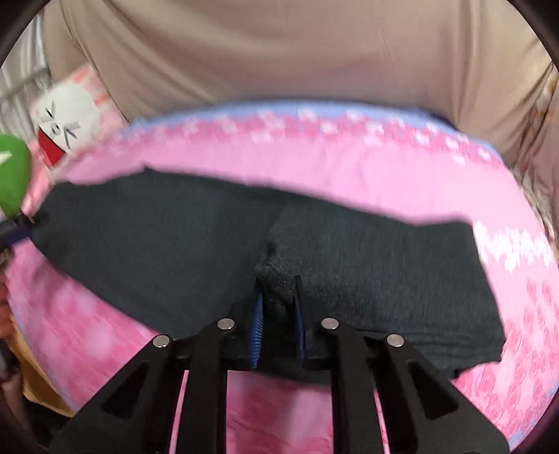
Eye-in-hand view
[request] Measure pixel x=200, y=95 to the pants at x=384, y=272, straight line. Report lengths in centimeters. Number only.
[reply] 59.1
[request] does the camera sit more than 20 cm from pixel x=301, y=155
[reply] yes
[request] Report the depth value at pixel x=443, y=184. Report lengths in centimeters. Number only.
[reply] 23.8
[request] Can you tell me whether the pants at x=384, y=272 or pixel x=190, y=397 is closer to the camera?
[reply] pixel x=190, y=397
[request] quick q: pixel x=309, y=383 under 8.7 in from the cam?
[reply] yes
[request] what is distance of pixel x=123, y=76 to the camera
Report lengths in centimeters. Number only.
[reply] 40.3
